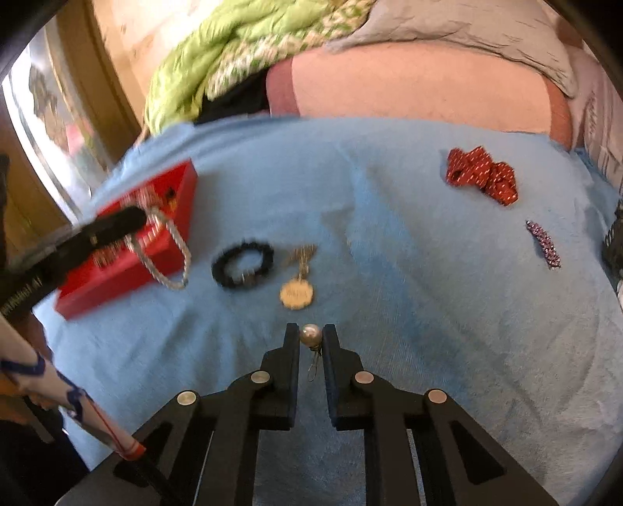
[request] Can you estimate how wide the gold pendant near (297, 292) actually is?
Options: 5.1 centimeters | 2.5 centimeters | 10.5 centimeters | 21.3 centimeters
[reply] 2.5 centimeters
